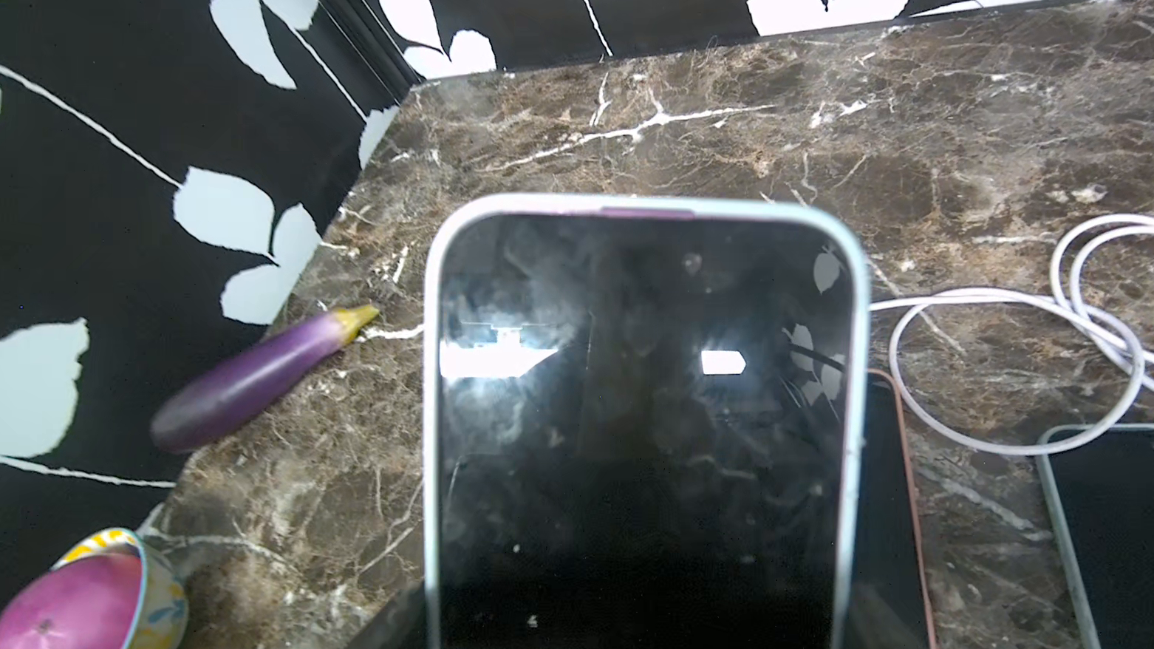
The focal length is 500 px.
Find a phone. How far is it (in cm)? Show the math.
Location: (650, 336)
Edges: (426, 472), (858, 480)
Apparent size = sqrt((858 - 426)^2 + (480 - 472)^2) = 432 px
Real size ≈ 7.2 cm
Depth = focal length * real size / apparent size = 500 * 7.2 / 432 = 8.3 cm
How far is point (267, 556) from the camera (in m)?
0.367
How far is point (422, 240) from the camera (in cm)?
48.0
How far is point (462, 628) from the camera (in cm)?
8.3
